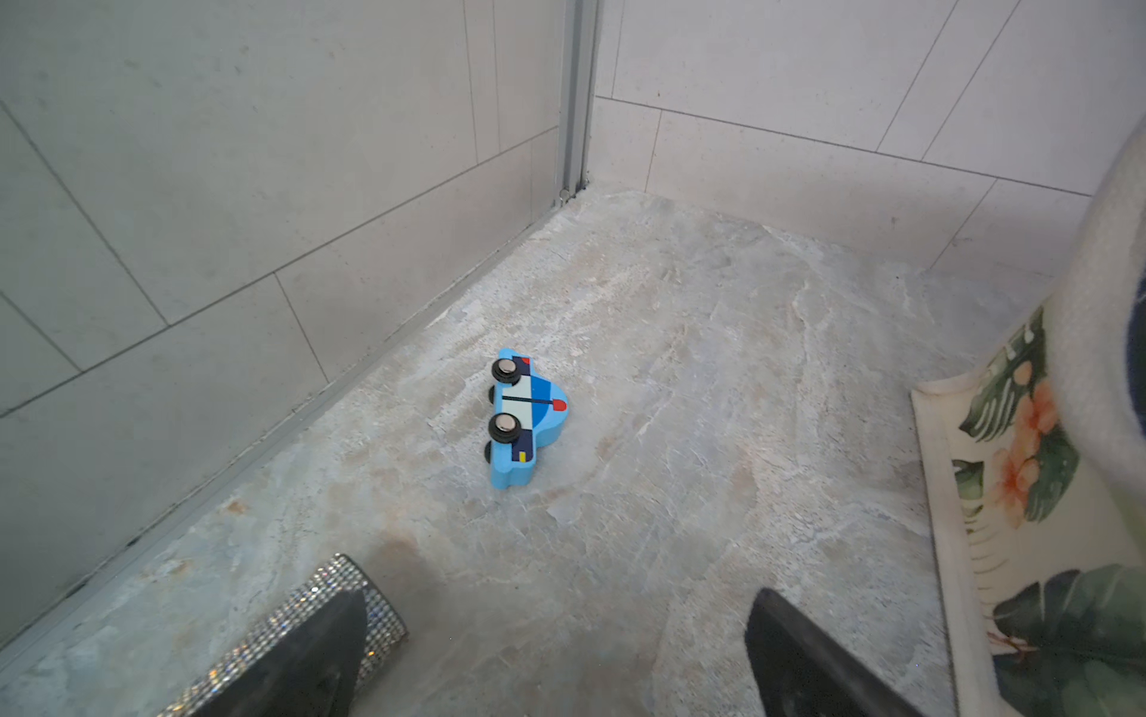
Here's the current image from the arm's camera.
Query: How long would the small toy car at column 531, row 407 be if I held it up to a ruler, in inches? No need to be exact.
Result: 3
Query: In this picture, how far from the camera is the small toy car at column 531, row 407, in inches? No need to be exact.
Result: 8
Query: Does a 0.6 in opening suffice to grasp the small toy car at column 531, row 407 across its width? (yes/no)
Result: no
